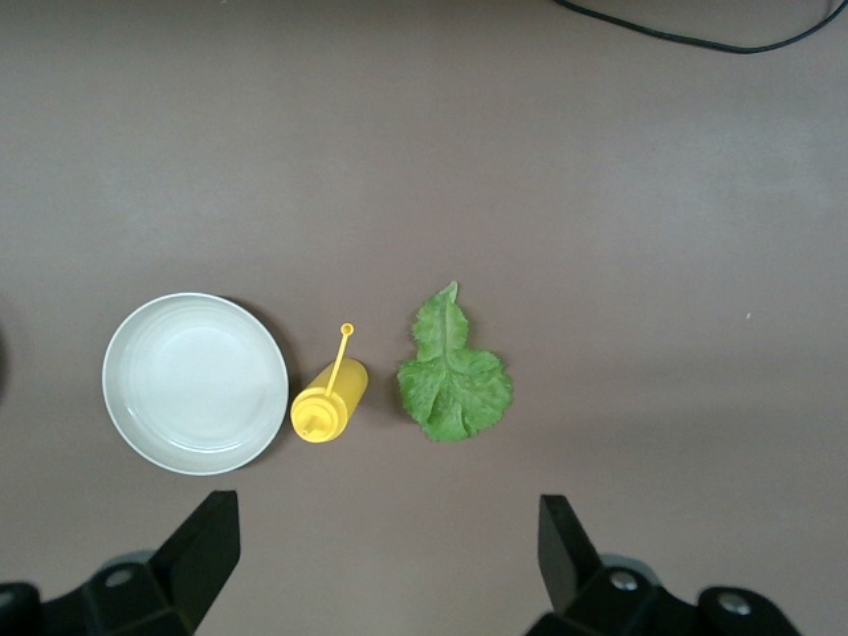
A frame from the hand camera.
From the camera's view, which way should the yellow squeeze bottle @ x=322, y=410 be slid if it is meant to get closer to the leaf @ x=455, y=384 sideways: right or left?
right
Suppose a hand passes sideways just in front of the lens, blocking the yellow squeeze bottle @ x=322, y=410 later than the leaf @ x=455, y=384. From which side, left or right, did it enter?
right
